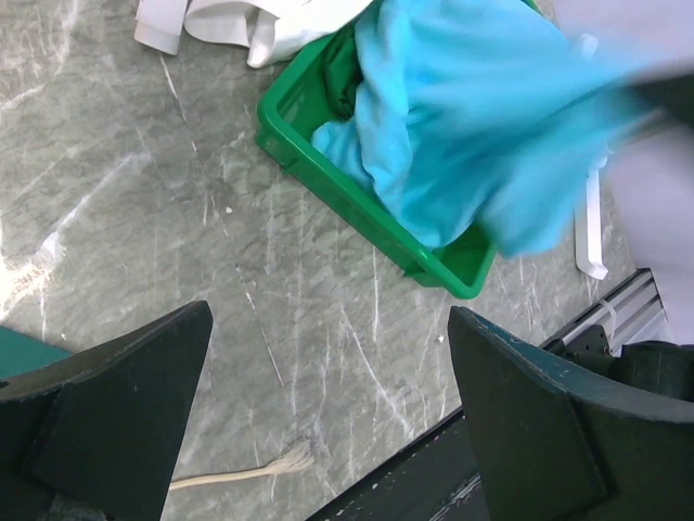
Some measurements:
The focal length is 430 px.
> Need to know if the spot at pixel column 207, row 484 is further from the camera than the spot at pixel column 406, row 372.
no
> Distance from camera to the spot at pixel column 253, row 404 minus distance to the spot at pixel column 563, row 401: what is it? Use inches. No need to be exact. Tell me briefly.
Approximately 10 inches.
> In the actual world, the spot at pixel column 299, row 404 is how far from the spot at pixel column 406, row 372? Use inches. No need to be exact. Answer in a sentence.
My estimate is 4 inches.
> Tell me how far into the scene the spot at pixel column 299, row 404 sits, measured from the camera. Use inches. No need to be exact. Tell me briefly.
Approximately 14 inches.
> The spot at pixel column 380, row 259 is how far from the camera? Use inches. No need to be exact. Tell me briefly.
About 16 inches.
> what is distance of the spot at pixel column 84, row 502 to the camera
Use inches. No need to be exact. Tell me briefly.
Close to 3 inches.
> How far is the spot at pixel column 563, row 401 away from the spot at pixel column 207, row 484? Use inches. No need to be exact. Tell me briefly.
Roughly 12 inches in a straight line.
